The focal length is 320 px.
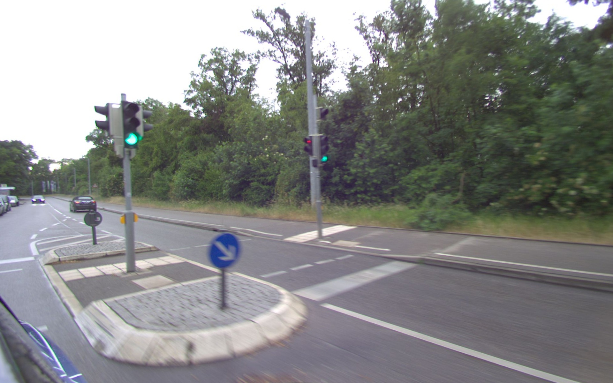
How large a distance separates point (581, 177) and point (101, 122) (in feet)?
38.8

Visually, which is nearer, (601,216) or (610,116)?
(601,216)

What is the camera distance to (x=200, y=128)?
3418cm

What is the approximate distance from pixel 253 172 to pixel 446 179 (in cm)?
1195

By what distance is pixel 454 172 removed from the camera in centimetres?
1333

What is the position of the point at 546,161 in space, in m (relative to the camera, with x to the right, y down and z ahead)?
(7.38, -0.86, 9.60)

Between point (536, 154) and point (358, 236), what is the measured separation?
6424 mm

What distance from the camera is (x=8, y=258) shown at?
318 inches

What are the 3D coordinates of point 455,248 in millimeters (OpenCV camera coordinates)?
(3583, 1313, 7430)

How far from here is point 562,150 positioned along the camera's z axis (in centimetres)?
971

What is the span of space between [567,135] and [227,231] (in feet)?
36.4

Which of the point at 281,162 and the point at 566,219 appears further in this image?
the point at 281,162

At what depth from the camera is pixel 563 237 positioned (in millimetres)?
7794

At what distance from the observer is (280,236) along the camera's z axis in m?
10.8

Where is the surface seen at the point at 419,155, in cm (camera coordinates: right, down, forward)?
(540, -153, 1457)

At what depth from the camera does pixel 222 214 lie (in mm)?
19191

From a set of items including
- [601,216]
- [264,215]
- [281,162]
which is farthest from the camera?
[281,162]

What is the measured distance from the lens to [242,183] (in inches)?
803

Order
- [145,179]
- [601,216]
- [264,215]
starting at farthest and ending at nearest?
[145,179] → [264,215] → [601,216]

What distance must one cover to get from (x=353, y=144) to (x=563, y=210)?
9.17m

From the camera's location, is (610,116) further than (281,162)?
No

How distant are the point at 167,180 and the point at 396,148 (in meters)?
26.0

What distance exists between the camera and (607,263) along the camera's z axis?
225 inches
